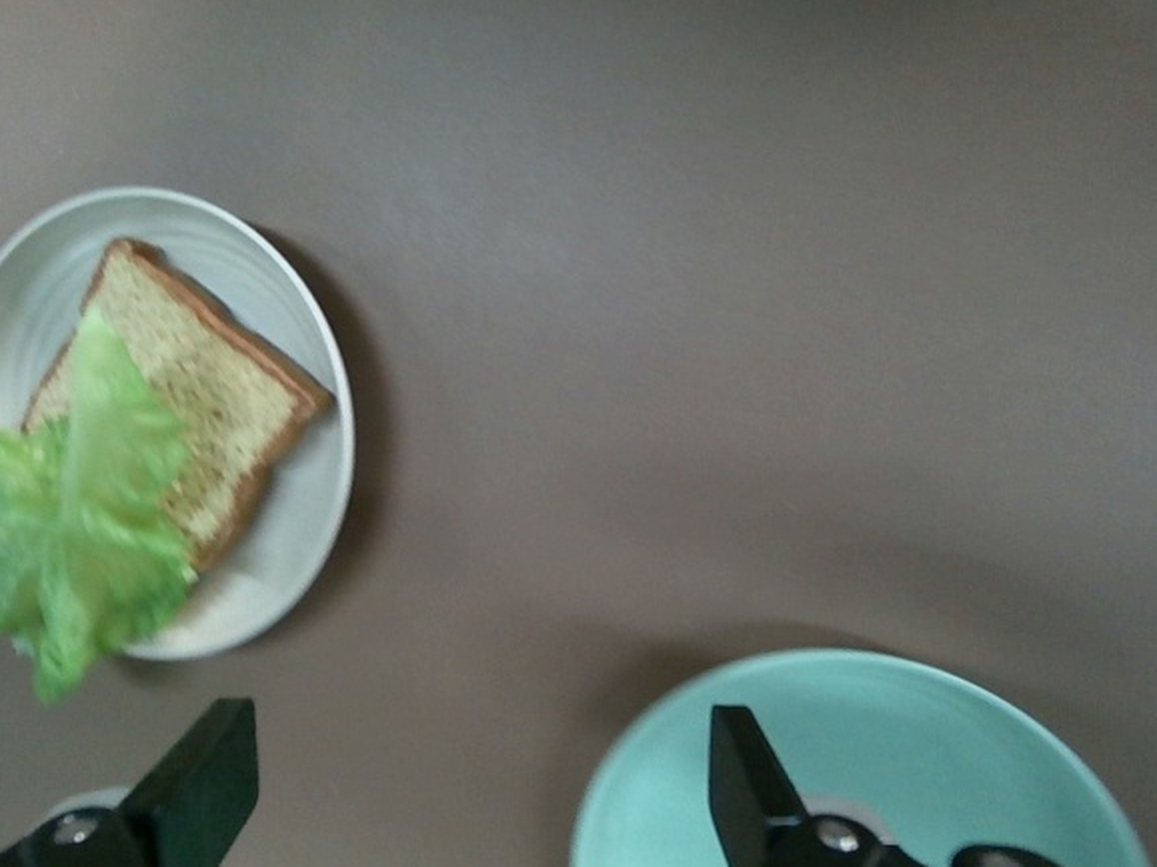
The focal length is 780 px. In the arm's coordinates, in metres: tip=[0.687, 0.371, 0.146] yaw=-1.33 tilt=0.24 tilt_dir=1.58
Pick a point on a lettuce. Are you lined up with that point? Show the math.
Lettuce: pixel (77, 525)
Spot straight below the gripper: (600, 565)
Offset right in the image ≈ -0.211 m
Offset up in the image ≈ 0.017 m
Image right, in the arm's axes = (cos(yaw), sin(yaw)) = (cos(-1.33), sin(-1.33)) = (0.238, -0.971)
Image up, in the arm's axes = (-sin(yaw), cos(yaw)) = (0.971, 0.238)
Move = offset right · image right + offset up · image up = -0.211 · (0.238, -0.971) + 0.017 · (0.971, 0.238) = (-0.034, 0.209) m
Target = tip + move = (0.687, 0.371) + (-0.034, 0.209) = (0.653, 0.580) m
Length of the move = √((-0.034)² + 0.209²) = 0.212 m
Lined up (within 0.02 m)? 0.212 ≥ 0.02, so no
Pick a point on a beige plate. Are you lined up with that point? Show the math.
Beige plate: pixel (307, 509)
Spot straight below the gripper: (600, 565)
Offset right in the image ≈ -0.125 m
Offset up in the image ≈ 0.020 m
Image right, in the arm's axes = (cos(yaw), sin(yaw)) = (cos(-1.33), sin(-1.33)) = (0.238, -0.971)
Image up, in the arm's axes = (-sin(yaw), cos(yaw)) = (0.971, 0.238)
Move = offset right · image right + offset up · image up = -0.125 · (0.238, -0.971) + 0.020 · (0.971, 0.238) = (-0.010, 0.126) m
Target = tip + move = (0.687, 0.371) + (-0.010, 0.126) = (0.677, 0.497) m
Length of the move = √((-0.010)² + 0.126²) = 0.126 m
Lined up (within 0.02 m)? 0.126 ≥ 0.02, so no
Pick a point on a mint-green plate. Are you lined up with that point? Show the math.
Mint-green plate: pixel (899, 777)
Spot straight below the gripper: (600, 565)
Offset right in the image ≈ 0.112 m
Offset up in the image ≈ -0.075 m
Image right, in the arm's axes = (cos(yaw), sin(yaw)) = (cos(-1.33), sin(-1.33)) = (0.238, -0.971)
Image up, in the arm's axes = (-sin(yaw), cos(yaw)) = (0.971, 0.238)
Move = offset right · image right + offset up · image up = 0.112 · (0.238, -0.971) + (-0.075) · (0.971, 0.238) = (-0.046, -0.127) m
Target = tip + move = (0.687, 0.371) + (-0.046, -0.127) = (0.641, 0.244) m
Length of the move = √((-0.046)² + (-0.127)²) = 0.135 m
Lined up (within 0.02 m)? 0.135 ≥ 0.02, so no
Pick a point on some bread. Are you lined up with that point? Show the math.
Bread: pixel (227, 387)
Spot straight below the gripper: (600, 565)
Offset right in the image ≈ -0.151 m
Offset up in the image ≈ 0.073 m
Image right, in the arm's axes = (cos(yaw), sin(yaw)) = (cos(-1.33), sin(-1.33)) = (0.238, -0.971)
Image up, in the arm's axes = (-sin(yaw), cos(yaw)) = (0.971, 0.238)
Move = offset right · image right + offset up · image up = -0.151 · (0.238, -0.971) + 0.073 · (0.971, 0.238) = (0.035, 0.164) m
Target = tip + move = (0.687, 0.371) + (0.035, 0.164) = (0.722, 0.535) m
Length of the move = √(0.035² + 0.164²) = 0.168 m
Lined up (within 0.02 m)? 0.168 ≥ 0.02, so no
